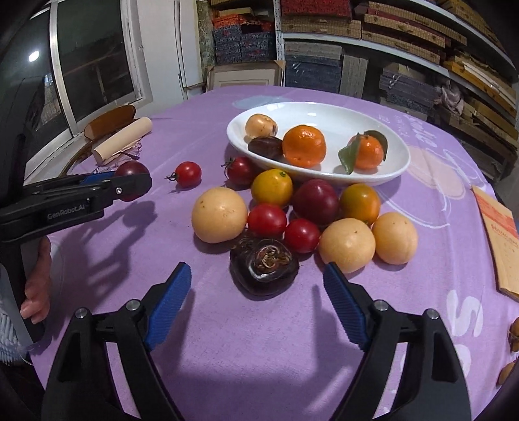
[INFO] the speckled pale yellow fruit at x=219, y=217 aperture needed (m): 0.04
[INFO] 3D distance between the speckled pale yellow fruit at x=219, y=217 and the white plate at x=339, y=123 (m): 0.29
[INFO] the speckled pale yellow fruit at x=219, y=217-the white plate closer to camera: speckled pale yellow fruit
